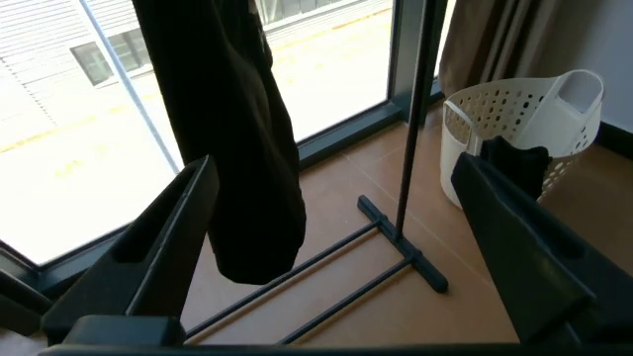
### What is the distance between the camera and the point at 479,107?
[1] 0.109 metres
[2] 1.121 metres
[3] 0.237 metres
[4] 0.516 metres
[2] 1.121 metres

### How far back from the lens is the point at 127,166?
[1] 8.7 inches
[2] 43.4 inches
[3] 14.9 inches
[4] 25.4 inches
[2] 43.4 inches

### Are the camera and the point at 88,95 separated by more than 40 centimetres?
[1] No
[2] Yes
[2] Yes

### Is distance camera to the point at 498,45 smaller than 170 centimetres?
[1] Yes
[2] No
[1] Yes

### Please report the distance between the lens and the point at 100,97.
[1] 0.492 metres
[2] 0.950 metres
[2] 0.950 metres

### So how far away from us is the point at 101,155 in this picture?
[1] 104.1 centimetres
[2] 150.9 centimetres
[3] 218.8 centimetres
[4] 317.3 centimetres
[1] 104.1 centimetres

